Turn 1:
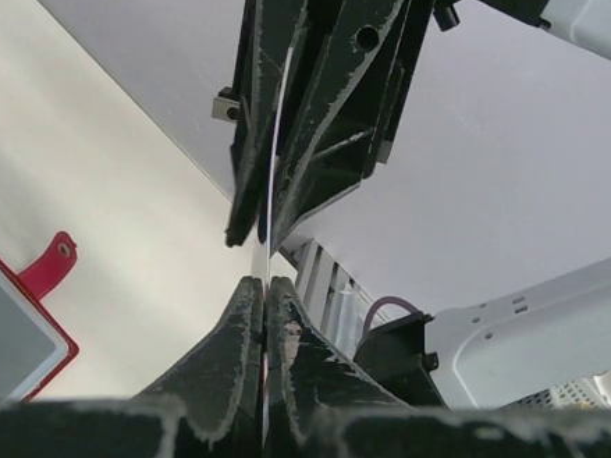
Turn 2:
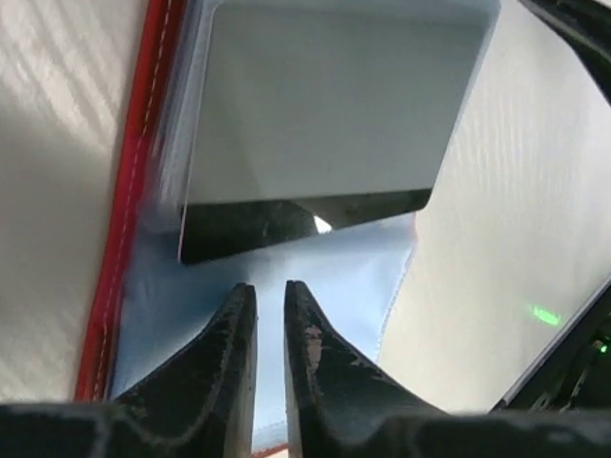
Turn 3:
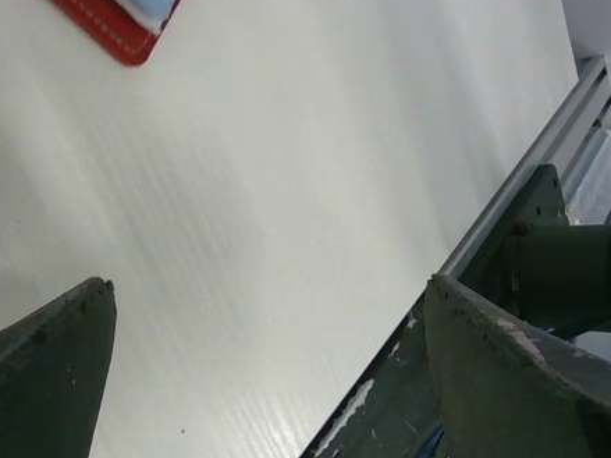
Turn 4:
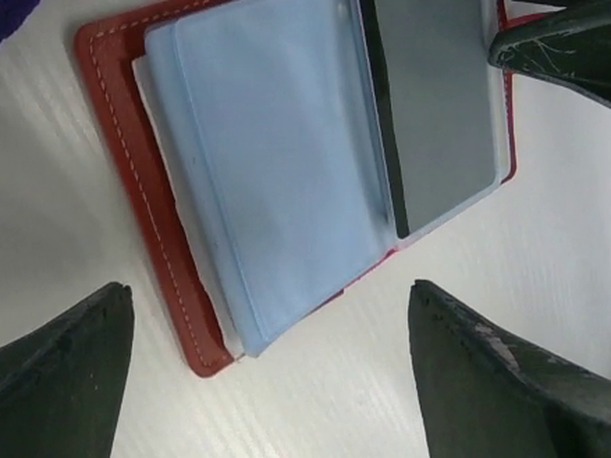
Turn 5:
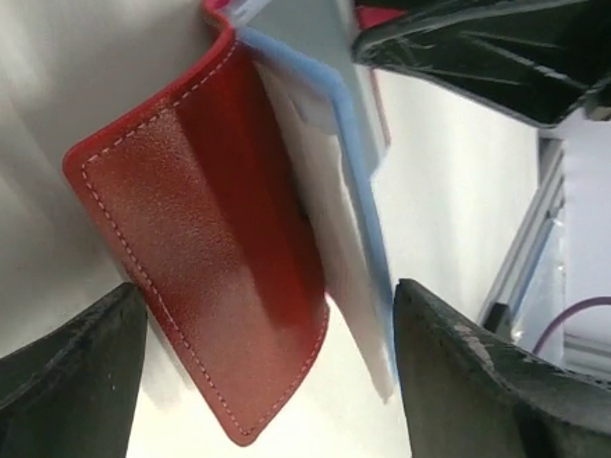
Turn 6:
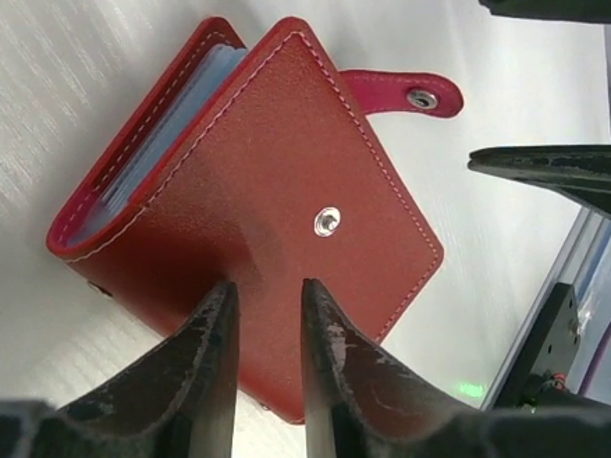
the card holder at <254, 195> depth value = 144 mm
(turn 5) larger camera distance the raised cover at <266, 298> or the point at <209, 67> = the raised cover at <266, 298>
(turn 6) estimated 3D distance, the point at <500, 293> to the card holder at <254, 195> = 236 mm
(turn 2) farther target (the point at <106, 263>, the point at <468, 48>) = the point at <468, 48>
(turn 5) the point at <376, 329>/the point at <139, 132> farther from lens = the point at <376, 329>
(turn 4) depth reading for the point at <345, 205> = 189 mm
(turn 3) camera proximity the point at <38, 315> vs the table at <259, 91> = the point at <38, 315>
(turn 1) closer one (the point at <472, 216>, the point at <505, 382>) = the point at <505, 382>
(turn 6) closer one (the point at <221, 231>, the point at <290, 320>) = the point at <221, 231>
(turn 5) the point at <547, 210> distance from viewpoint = 573 mm
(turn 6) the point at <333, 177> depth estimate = 158 mm
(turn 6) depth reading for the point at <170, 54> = 149 mm
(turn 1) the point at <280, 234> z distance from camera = 201 mm
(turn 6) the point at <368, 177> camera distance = 166 mm
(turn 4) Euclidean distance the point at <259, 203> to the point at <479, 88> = 99 mm
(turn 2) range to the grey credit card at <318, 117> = 134 mm
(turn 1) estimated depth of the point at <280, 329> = 106 mm
